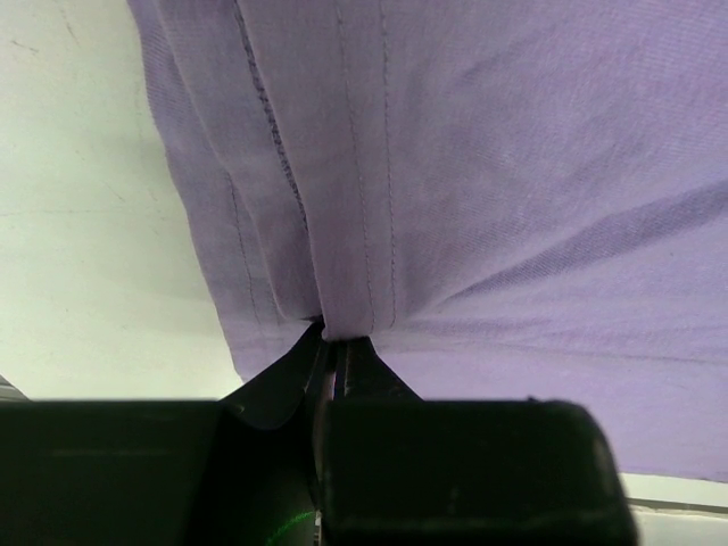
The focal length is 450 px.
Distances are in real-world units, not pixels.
The distance of the spot at (x=366, y=255) from the spot at (x=77, y=365) is about 0.164 m.
The camera's distance to the spot at (x=551, y=46) comes out to 0.073 m.
Between the spot at (x=170, y=109) and the spot at (x=366, y=255), the more distant from the lens is the spot at (x=366, y=255).
In terms of distance to the camera, between the spot at (x=286, y=380) and the spot at (x=139, y=311) the larger belongs to the spot at (x=139, y=311).
Between the spot at (x=589, y=308) and the spot at (x=77, y=365), the one lying at greater depth is the spot at (x=77, y=365).
The spot at (x=139, y=311) and the spot at (x=170, y=109) are 0.092 m apart.
The Euclidean distance from the spot at (x=589, y=308) to the spot at (x=551, y=46) measures 0.090 m.
